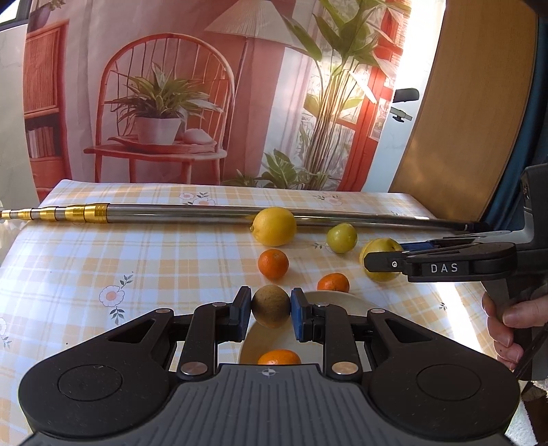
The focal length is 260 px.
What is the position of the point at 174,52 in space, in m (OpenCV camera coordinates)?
(-0.255, -0.480, 0.530)

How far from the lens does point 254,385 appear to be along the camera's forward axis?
0.054 metres

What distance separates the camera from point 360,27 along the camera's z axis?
1.790ft

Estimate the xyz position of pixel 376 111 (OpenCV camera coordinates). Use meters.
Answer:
(0.353, -0.393, 0.723)

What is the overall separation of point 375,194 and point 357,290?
0.379m

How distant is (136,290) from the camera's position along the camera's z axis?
0.260 m

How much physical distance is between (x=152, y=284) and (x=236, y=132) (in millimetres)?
572

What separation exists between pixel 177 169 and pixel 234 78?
0.324m

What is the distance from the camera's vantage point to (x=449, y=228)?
52.8 cm

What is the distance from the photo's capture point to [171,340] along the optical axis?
88 millimetres

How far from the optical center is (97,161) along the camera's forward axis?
66.8 centimetres

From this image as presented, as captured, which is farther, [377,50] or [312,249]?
[377,50]

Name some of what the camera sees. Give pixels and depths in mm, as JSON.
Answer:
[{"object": "brown fruit", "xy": [271, 305], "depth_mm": 137}, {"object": "checked table", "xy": [69, 268], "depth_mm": 253}, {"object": "plate", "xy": [339, 297], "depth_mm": 278}]

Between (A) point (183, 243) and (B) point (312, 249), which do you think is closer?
(A) point (183, 243)

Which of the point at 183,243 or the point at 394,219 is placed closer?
the point at 183,243

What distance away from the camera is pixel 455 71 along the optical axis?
18.42 inches

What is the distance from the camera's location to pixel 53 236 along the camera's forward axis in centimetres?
28.4

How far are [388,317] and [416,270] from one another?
10.4 centimetres
